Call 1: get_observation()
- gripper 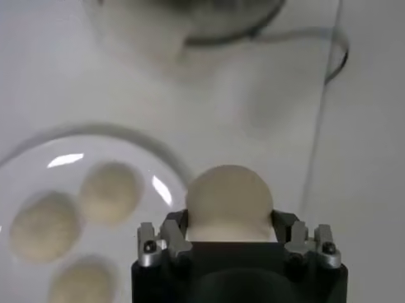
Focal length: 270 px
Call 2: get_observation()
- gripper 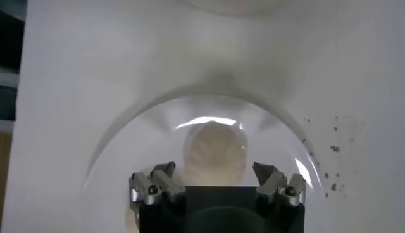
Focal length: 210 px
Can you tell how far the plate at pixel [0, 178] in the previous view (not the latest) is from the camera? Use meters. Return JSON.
{"answer_m": 0.397}
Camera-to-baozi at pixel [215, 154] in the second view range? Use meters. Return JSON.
{"answer_m": 0.277}
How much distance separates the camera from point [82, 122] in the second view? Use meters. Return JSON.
{"answer_m": 0.271}
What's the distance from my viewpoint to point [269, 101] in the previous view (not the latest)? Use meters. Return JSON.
{"answer_m": 0.540}
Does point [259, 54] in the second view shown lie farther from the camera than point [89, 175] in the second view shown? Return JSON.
{"answer": true}
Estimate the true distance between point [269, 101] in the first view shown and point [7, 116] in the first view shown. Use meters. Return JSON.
{"answer_m": 0.449}
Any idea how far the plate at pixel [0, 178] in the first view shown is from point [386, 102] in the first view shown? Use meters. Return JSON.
{"answer_m": 0.644}
